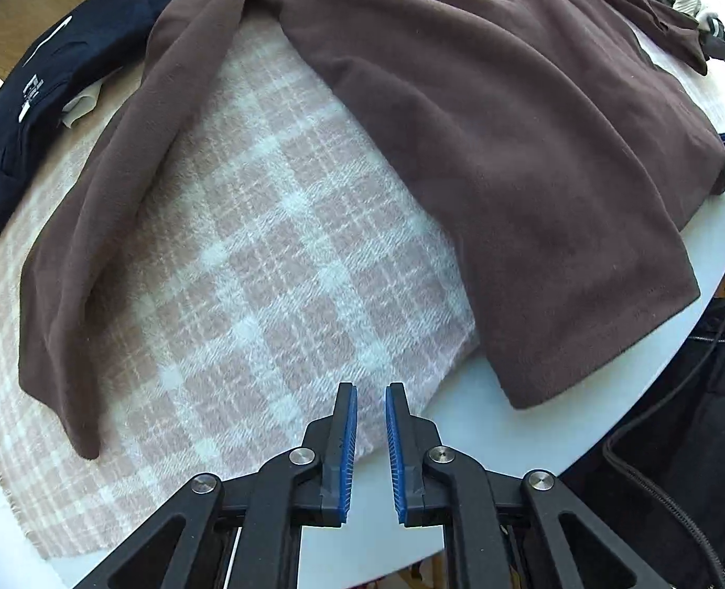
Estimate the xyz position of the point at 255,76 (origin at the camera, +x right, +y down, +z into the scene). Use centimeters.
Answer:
(-6.8, -13.9, 16.2)

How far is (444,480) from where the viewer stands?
0.226 feet

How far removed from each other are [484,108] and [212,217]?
0.480 feet

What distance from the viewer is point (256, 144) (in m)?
0.155

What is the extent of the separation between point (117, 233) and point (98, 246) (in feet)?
0.042

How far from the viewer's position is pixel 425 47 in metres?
0.140

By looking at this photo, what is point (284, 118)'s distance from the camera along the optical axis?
157mm

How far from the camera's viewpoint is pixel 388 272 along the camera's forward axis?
146mm

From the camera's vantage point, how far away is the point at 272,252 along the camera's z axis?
14.8 cm

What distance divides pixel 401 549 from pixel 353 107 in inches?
9.37

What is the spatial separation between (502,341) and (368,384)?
61 millimetres

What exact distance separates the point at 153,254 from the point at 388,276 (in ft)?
0.413

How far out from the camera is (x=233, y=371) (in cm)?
14.1

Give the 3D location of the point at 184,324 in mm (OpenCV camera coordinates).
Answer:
(-89, 14, 144)

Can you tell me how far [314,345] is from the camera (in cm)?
14.2

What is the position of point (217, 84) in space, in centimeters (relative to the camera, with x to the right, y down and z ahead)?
(-9.4, -13.7, 16.1)

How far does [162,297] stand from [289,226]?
77 millimetres

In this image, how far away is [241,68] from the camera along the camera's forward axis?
0.163m
